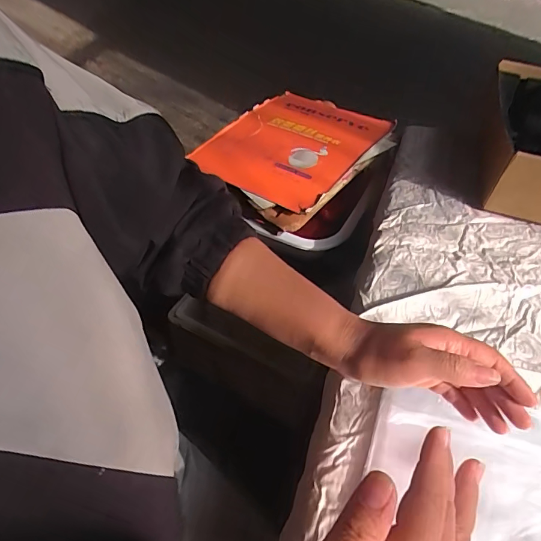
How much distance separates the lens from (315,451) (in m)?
0.352

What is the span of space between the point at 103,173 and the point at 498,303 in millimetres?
418

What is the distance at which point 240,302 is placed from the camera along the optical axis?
1.058 ft

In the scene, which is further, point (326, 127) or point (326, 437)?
point (326, 127)

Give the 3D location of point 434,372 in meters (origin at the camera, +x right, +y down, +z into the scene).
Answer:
(0.106, 0.065, 0.260)

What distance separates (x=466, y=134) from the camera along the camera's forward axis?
71.7 cm

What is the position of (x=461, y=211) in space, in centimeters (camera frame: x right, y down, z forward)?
(26.0, -8.0, 54.9)

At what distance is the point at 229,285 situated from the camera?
31.8 cm

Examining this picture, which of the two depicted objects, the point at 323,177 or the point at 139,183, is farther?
the point at 323,177

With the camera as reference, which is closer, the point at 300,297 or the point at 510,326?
the point at 300,297

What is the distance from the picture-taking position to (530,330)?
427 millimetres

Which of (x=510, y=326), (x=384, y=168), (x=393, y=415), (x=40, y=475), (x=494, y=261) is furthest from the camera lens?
(x=384, y=168)

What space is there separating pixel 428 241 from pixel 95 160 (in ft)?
1.340

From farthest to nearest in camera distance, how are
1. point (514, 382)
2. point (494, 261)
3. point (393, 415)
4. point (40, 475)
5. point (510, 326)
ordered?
point (494, 261), point (510, 326), point (393, 415), point (514, 382), point (40, 475)

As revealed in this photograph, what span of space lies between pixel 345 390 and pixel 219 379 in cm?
57.7

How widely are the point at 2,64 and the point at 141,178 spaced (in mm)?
88

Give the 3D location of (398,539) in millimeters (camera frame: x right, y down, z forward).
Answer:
(57, 120, 181)

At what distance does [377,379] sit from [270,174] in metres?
0.430

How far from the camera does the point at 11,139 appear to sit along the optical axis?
0.177m

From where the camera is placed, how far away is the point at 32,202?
0.178 metres

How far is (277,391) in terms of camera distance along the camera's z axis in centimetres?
82.6

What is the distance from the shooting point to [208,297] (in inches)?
13.42

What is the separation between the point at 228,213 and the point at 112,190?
4.56 inches
